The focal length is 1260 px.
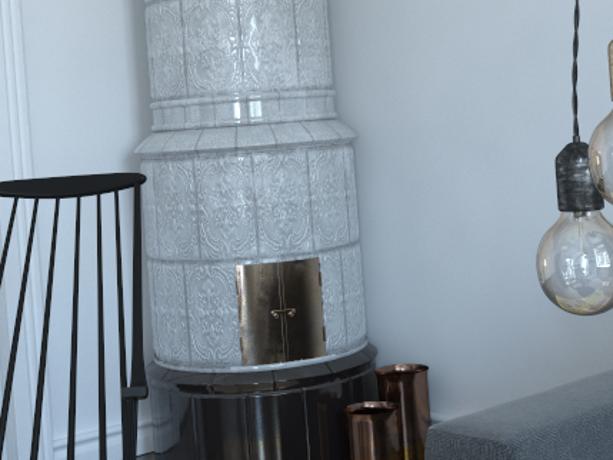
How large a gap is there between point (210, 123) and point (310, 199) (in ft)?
1.28

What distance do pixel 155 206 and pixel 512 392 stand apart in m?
1.25

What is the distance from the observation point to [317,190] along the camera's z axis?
12.9ft

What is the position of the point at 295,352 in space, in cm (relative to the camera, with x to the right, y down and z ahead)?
(-3, 37, 392)

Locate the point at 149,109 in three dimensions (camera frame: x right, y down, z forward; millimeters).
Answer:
(-544, -420, 4348)

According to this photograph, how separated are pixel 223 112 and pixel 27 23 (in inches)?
28.7

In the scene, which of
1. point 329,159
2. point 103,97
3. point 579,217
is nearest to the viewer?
point 579,217

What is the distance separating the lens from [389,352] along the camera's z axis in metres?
4.26

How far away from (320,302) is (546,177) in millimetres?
811

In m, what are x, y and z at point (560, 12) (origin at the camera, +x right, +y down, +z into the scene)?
(0.72, -0.62, 3.54)

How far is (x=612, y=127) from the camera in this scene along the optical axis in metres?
0.89

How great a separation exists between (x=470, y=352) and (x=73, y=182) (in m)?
1.55

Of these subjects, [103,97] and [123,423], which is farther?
[103,97]

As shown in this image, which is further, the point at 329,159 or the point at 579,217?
the point at 329,159

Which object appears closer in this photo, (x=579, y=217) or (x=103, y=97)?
(x=579, y=217)

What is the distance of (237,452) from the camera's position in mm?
3904

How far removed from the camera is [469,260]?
393 cm

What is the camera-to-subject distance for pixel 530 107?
367cm

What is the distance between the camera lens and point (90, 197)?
4.21 metres

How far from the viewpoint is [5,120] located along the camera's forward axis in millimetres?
3971

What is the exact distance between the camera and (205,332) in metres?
3.92

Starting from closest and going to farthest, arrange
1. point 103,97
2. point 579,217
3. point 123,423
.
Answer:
point 579,217
point 123,423
point 103,97

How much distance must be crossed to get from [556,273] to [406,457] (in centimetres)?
311
